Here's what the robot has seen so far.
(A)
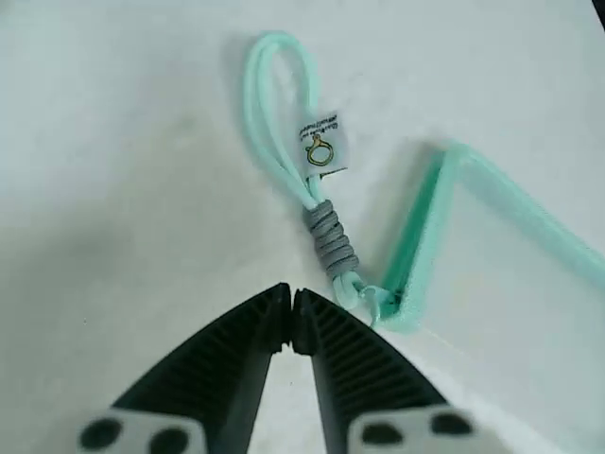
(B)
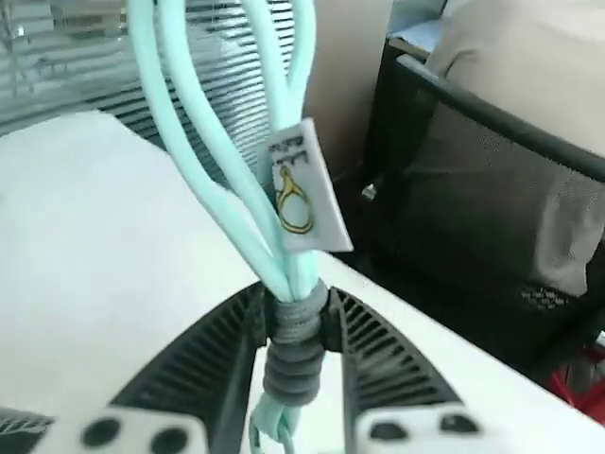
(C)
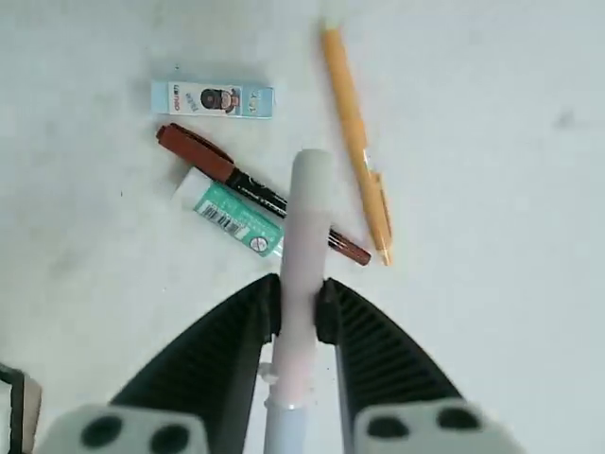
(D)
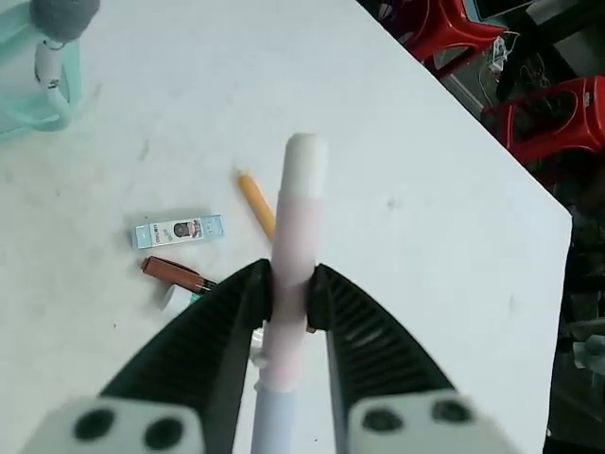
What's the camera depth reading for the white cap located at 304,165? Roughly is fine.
From where the picture was taken, the white cap located at 304,165 is about 13 centimeters away.
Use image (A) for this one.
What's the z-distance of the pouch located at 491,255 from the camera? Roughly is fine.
The estimated depth of the pouch located at 491,255 from the camera is 26 centimeters.
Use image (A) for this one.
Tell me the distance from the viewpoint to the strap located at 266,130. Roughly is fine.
The photo places the strap located at 266,130 at a depth of 21 centimeters.
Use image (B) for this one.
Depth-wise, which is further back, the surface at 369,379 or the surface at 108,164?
Of the surface at 369,379 and the surface at 108,164, the one sitting further away is the surface at 108,164.
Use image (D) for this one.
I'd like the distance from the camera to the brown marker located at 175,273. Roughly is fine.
The brown marker located at 175,273 has a depth from the camera of 29 centimeters.
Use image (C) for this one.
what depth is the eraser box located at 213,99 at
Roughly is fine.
In camera coordinates, the eraser box located at 213,99 has a depth of 22 centimeters.
